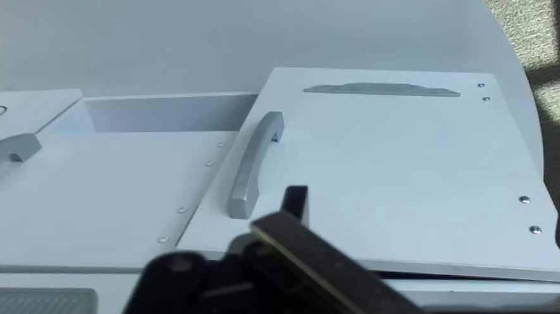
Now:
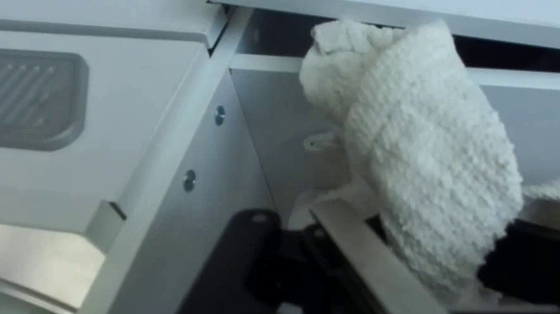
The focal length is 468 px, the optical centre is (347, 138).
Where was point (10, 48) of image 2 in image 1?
[47, 286]
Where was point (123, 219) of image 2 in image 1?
out of view
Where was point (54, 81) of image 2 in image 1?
[76, 308]
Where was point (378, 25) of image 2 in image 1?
hidden
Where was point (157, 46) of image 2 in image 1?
hidden
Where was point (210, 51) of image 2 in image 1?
hidden
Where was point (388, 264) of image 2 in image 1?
on the gripper
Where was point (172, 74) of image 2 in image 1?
hidden
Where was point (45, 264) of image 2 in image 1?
out of view
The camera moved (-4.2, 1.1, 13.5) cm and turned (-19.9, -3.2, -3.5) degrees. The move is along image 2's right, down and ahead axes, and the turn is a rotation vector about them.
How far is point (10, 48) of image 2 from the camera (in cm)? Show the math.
Match in image 1: (47, 286)
Lens distortion: small
Corrected for the turn = (47, 286) rotated by (19.9, 3.2, 3.5) degrees = (90, 101)
Parallax in x = 90 - 10 = 80 px
Pixels from centre = 90 - 347 = -257 px
Depth = (focal length * move right - pixels from centre * move ahead) / parallax = (468 * (-4.2) - (-257) * 13.5) / 80 = (-1965.6 - (-3469.5)) / 80 = 1503.9 / 80 = 18.8 cm
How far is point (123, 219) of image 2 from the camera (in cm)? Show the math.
Match in image 1: out of view, so can't triangulate
Depth: about 14.7 cm
